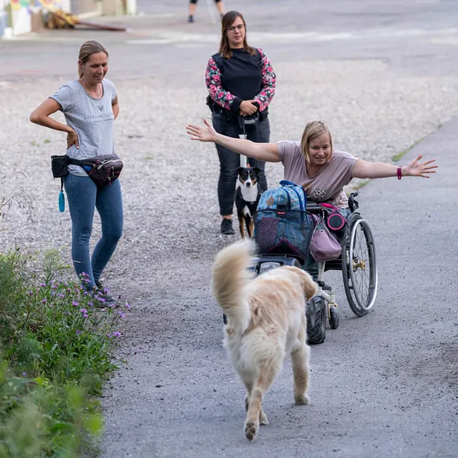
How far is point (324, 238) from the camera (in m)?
11.707
